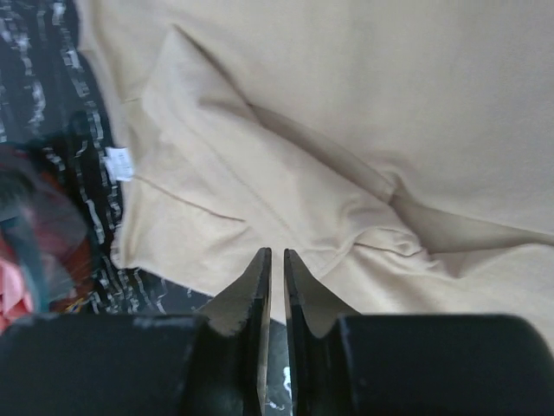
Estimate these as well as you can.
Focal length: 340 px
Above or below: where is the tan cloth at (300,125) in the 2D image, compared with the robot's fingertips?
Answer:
Above
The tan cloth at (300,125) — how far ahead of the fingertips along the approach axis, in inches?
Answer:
Around 3.2 in
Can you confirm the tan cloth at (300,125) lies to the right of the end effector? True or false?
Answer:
True
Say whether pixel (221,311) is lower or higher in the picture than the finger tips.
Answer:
Lower
